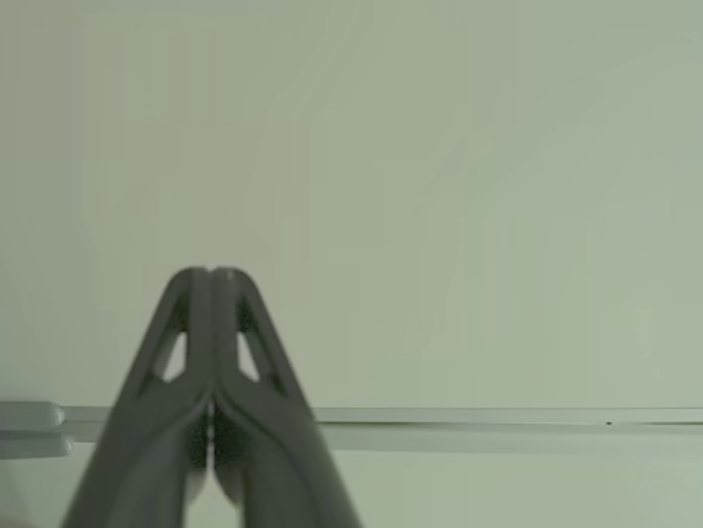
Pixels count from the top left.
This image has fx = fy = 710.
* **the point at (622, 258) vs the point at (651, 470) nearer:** The point at (622, 258)
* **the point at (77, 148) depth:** 66 cm
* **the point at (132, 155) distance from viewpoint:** 67 cm
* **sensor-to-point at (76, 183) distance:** 68 cm
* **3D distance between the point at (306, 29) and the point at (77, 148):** 25 cm
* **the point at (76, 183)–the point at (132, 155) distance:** 7 cm
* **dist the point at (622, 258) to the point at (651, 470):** 36 cm
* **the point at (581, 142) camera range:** 71 cm
